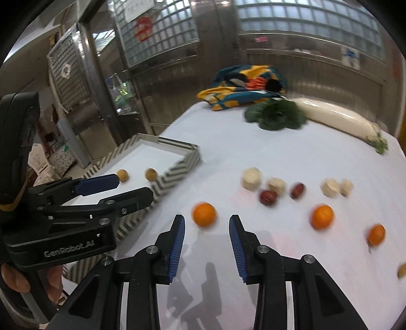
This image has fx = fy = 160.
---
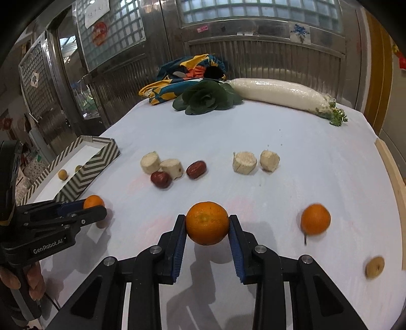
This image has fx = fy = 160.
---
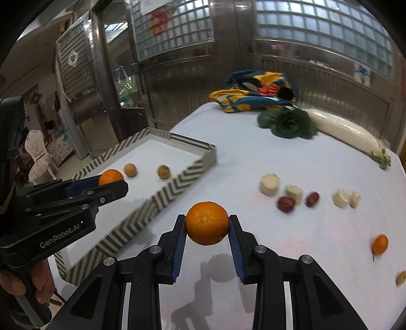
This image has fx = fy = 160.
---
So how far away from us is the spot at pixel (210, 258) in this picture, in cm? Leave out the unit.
16.8

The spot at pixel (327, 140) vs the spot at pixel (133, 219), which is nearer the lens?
spot at pixel (133, 219)

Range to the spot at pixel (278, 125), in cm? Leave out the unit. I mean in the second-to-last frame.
27.5

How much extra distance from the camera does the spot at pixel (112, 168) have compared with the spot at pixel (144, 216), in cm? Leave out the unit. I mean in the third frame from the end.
13.3

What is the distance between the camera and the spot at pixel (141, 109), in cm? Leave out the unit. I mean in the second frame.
47.9

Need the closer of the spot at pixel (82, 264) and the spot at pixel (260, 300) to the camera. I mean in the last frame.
spot at pixel (260, 300)

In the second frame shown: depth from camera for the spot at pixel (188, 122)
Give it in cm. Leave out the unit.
32.8

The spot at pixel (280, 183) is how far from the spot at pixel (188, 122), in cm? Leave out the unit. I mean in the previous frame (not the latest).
23.7

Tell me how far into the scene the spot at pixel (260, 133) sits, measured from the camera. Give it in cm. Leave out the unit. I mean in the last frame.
37.0

